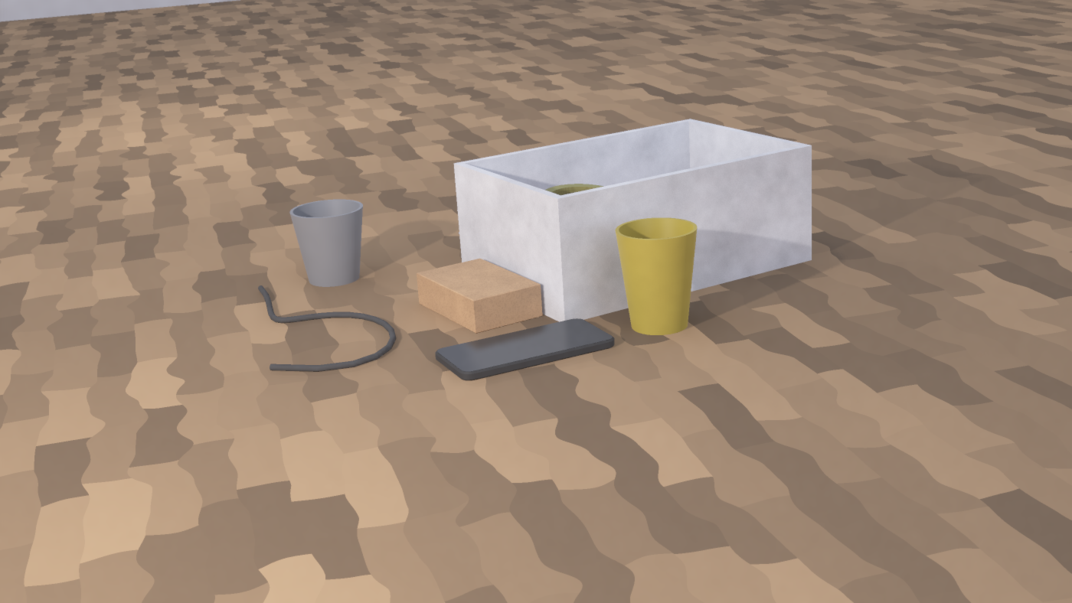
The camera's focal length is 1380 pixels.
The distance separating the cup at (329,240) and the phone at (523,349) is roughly 0.31 m.
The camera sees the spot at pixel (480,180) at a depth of 1.36 m.
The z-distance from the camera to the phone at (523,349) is 1.20 m.
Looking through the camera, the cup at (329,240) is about 1.41 m away.
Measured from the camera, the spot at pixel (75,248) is 1.64 m away.
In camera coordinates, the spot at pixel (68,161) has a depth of 2.13 m.
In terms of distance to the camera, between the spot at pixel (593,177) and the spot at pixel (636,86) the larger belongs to the spot at pixel (636,86).
